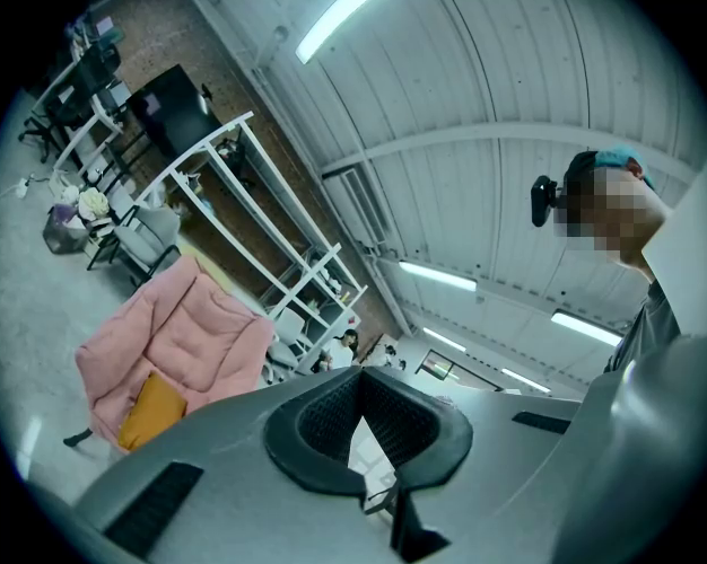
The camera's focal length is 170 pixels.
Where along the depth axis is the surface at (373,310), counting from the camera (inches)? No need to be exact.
180 in
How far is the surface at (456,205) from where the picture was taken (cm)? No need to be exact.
169 cm
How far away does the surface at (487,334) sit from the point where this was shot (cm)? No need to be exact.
306 cm
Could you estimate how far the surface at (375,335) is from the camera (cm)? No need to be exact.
496 cm
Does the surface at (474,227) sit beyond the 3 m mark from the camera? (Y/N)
N
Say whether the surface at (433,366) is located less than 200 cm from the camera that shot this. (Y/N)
N
